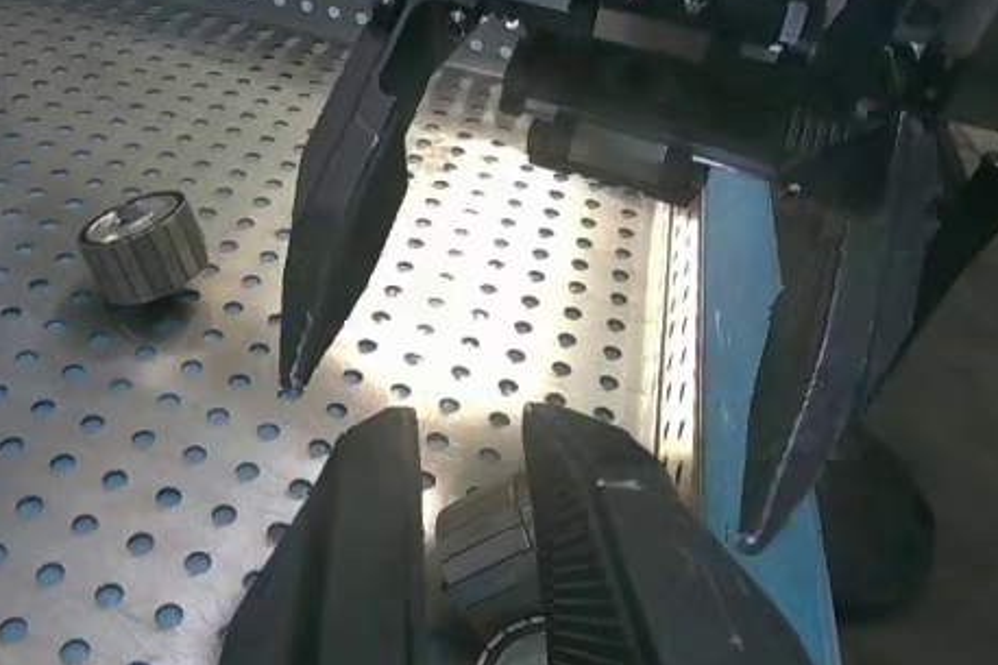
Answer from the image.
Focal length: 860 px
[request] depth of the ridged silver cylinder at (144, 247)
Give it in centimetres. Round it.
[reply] The ridged silver cylinder at (144, 247) sits about 24 centimetres away.
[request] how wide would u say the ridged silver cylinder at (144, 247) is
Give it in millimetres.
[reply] Something like 33 millimetres.
